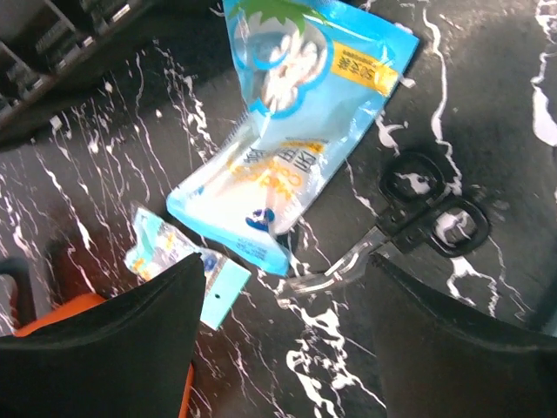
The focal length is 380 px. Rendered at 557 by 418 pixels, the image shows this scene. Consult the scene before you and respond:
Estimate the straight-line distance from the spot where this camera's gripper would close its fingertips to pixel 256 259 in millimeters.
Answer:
107

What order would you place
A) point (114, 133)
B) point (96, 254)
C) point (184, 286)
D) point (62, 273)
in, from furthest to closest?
point (62, 273)
point (96, 254)
point (114, 133)
point (184, 286)

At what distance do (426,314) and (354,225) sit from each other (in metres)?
0.14

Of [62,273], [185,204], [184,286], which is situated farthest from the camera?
[62,273]

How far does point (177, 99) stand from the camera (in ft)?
0.83

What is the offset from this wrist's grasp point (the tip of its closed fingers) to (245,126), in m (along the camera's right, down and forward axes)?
(-0.019, -0.064, 0.052)

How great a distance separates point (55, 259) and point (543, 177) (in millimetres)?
440

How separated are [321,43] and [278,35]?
0.02 meters

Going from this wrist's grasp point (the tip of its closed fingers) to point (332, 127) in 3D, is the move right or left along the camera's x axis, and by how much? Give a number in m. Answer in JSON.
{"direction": "right", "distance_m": 0.025}

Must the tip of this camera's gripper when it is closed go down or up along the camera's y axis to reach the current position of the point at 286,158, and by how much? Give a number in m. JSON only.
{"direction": "up", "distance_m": 0.048}

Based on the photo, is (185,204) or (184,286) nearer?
(184,286)

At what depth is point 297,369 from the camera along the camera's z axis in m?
0.29

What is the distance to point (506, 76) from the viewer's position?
0.528ft

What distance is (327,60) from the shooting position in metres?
0.17

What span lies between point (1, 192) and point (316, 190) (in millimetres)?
380

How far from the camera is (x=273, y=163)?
0.21m

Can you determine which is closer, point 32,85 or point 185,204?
point 32,85

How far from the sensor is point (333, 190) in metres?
0.22

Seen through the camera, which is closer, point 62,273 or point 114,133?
point 114,133

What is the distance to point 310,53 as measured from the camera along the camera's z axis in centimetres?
17.5

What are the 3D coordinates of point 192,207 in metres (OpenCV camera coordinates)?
(-0.052, -0.001, 0.234)

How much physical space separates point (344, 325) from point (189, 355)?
15.1 cm

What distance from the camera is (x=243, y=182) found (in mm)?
214

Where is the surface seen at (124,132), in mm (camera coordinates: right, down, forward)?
(-117, -58, 288)

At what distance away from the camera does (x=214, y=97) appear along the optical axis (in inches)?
9.36

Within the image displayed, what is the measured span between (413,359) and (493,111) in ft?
0.43

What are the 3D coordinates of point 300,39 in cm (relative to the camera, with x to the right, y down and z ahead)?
(1.0, -7.9, 17.5)
